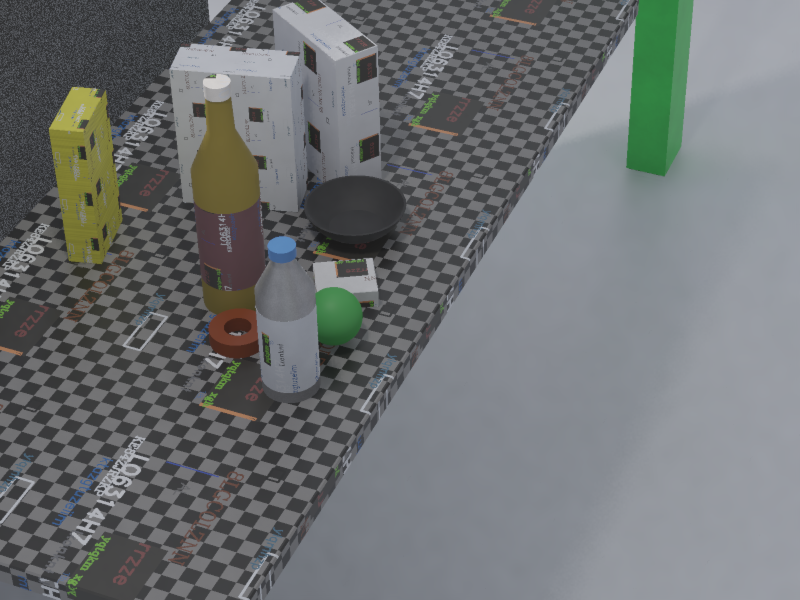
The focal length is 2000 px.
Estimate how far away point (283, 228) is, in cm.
247.2
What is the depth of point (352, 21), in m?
2.853
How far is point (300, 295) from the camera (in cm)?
213.7
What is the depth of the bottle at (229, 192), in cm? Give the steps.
Physical size ≈ 7.5 cm
Edges: (193, 196), (259, 190)
Size in the image = √((259 - 193)² + (196 - 190)²) = 66 px
Distance = focal length × physical size / size in the image = 2000 × 7.5 / 66 = 227.3 cm
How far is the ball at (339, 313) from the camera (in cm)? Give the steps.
Physical size ≈ 6.3 cm
Edges: (338, 287), (341, 343)
Size in the image = √((341 - 338)² + (343 - 287)²) = 56 px
Distance = focal length × physical size / size in the image = 2000 × 6.3 / 56 = 225.0 cm
